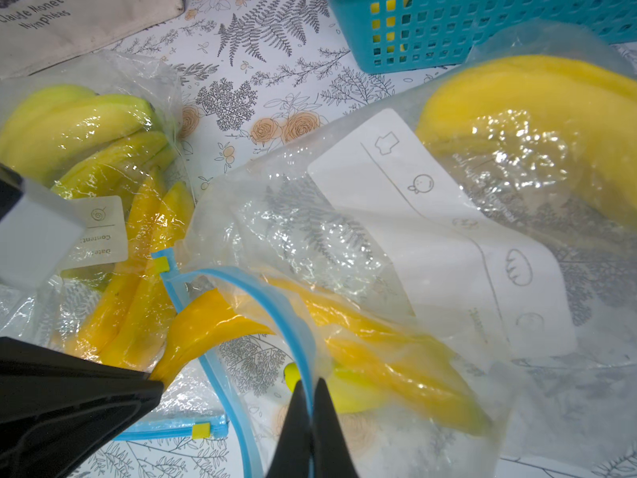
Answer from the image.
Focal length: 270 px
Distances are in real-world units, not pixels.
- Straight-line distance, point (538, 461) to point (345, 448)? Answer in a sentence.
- The distance is about 0.179 metres.
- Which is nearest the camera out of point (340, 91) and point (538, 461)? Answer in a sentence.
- Point (538, 461) sits closer.
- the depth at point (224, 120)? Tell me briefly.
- Around 0.297 metres.
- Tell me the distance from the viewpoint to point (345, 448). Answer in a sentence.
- It's roughly 0.065 metres from the lens.
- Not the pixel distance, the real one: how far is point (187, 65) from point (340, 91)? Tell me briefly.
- About 0.212 metres apart.
